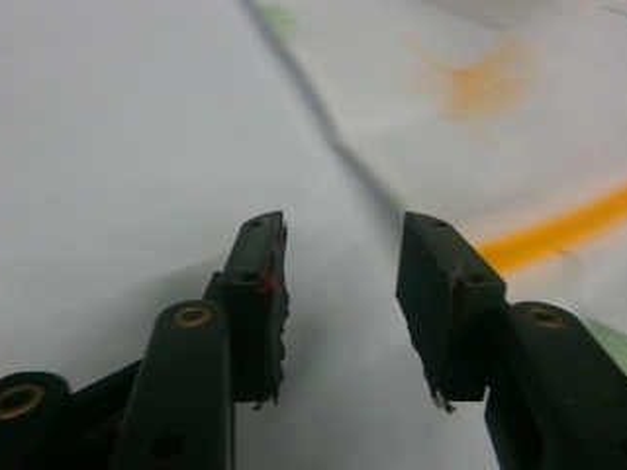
The distance between the lens and the spot at (424, 55) is 21.0 cm.
In this image, the depth of the spot at (161, 241) is roughly 13.3 cm.
The spot at (334, 367) lies at roughly 12.6 cm from the camera.
The distance of the spot at (161, 241) from the spot at (200, 206) is about 1.8 cm.
Along the camera's viewing axis, the spot at (475, 200) is 17.0 cm out.
The spot at (457, 281) and the spot at (475, 200) sit about 10.7 cm from each other.
Looking at the spot at (457, 281) and the spot at (582, 249), the camera sits closer to the spot at (457, 281).
